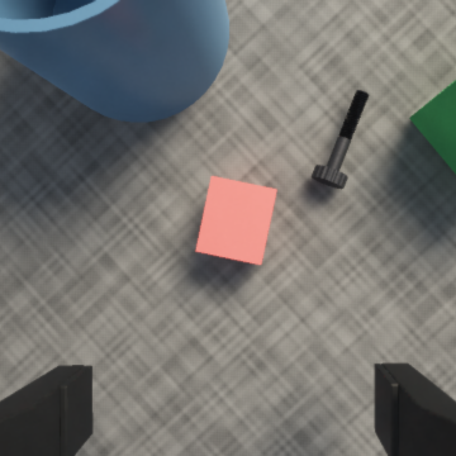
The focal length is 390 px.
Give me the in-plane correction for aiming the gripper at the bolt. Answer in centimetres.
4.2 right, then 8.8 up
How far is the block at (236, 219) from the end effector fingertips in centimetres? Number only.
6.2
how far forward along the gripper's axis is the bolt relative to the finger tips
Answer in centimetres. Number only.
3.5
